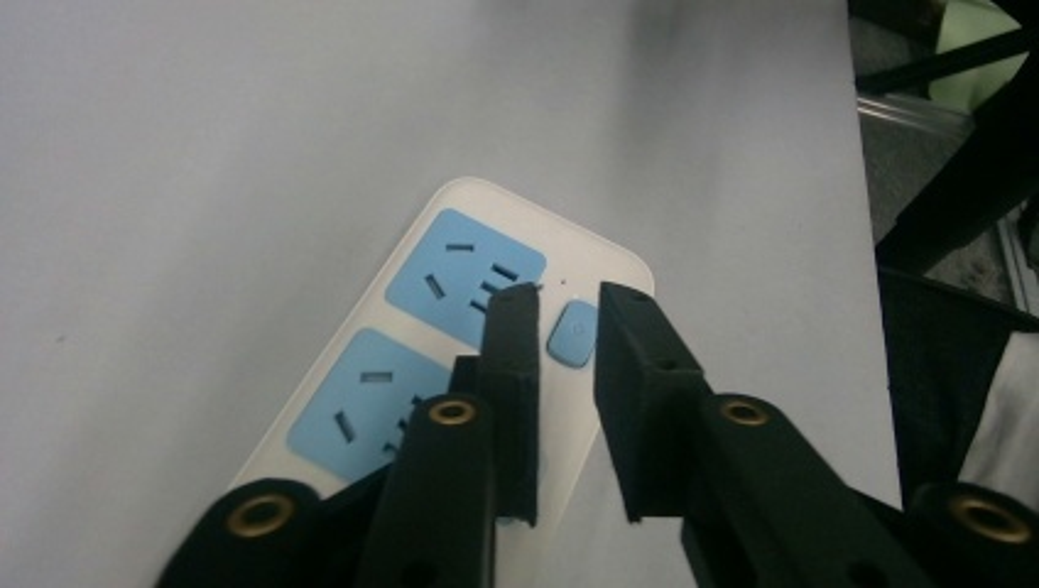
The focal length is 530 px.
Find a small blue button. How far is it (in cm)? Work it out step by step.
Location: (572, 334)
Edges: (563, 364), (587, 302)
Span in pixels = √((587 − 563)² + (364 − 302)²) = 66 px
Physical span ≈ 1.9 cm
Distance = focal length × physical span / span in pixels = 530 × 1.9 / 66 = 15.3 cm
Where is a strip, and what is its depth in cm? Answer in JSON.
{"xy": [368, 368], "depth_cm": 13.1}
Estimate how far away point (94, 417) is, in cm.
14.6
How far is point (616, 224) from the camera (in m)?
0.193
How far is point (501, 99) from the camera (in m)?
0.210
